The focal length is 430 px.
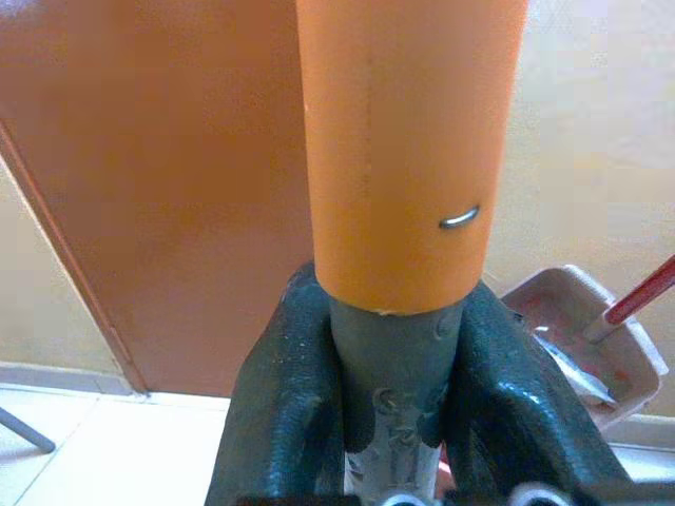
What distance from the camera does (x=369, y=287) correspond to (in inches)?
2.20

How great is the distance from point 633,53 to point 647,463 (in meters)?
0.78

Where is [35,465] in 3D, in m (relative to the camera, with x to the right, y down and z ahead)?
(-0.685, 0.472, 0.951)

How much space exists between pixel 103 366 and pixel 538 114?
1.09m

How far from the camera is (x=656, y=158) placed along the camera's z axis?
1.876ft

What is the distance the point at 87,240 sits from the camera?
2.800 ft

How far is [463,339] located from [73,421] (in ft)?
4.10

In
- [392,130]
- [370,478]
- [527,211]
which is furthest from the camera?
[527,211]

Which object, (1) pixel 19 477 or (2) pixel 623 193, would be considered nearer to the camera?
(2) pixel 623 193

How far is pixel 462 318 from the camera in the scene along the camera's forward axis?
68 mm

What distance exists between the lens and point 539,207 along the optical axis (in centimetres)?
64.3

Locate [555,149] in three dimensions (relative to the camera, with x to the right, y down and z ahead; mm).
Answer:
(294, -144, 590)

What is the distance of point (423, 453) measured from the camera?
0.248 ft

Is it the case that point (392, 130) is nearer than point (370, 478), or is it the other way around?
point (392, 130)

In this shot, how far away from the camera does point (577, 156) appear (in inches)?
23.23

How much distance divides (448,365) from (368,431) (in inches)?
0.72

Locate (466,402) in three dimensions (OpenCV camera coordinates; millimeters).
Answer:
(19, 22, 64)

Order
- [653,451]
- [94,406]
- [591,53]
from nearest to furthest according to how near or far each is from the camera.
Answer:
[591,53] < [653,451] < [94,406]

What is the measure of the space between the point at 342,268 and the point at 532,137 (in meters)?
0.61

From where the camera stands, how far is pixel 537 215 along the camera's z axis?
65.0 cm

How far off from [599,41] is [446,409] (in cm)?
59.5

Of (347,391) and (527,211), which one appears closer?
(347,391)

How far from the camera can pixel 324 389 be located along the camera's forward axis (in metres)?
0.06
